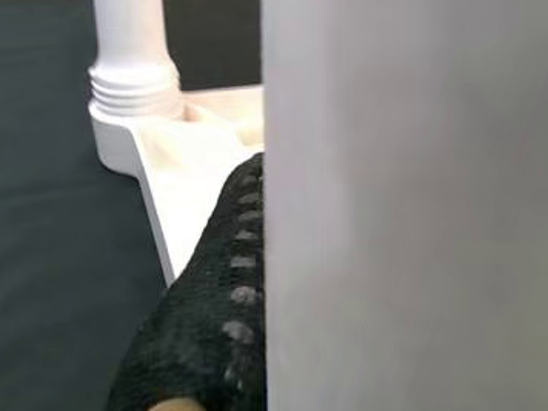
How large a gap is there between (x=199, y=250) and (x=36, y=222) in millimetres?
296

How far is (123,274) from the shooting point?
1.051 ft

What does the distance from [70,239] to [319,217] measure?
11.89 inches

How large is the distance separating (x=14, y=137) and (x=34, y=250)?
0.395 ft

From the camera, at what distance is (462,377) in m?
0.060

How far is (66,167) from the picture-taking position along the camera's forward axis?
0.396 metres

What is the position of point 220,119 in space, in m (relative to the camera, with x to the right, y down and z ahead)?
(-0.032, -0.054, 0.388)

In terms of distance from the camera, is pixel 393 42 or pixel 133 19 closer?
pixel 393 42

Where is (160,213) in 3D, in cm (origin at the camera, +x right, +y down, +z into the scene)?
(-5.5, 0.3, 32.1)

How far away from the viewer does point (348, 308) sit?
0.061 meters

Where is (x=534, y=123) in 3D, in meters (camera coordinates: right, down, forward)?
(0.021, -0.006, 0.047)

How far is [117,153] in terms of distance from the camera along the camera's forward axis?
366 millimetres

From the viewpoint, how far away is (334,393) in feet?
0.216

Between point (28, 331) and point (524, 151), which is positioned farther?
point (28, 331)

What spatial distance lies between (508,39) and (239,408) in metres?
0.046

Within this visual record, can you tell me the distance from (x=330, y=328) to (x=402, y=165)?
0.064ft

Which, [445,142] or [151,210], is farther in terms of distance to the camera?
[151,210]

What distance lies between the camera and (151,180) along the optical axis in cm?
34.1

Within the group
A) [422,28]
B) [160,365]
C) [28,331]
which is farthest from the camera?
[28,331]

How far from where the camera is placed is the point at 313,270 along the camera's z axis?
0.062 meters

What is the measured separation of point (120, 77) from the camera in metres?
0.347

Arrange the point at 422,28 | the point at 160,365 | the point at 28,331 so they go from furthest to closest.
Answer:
the point at 28,331 > the point at 160,365 > the point at 422,28
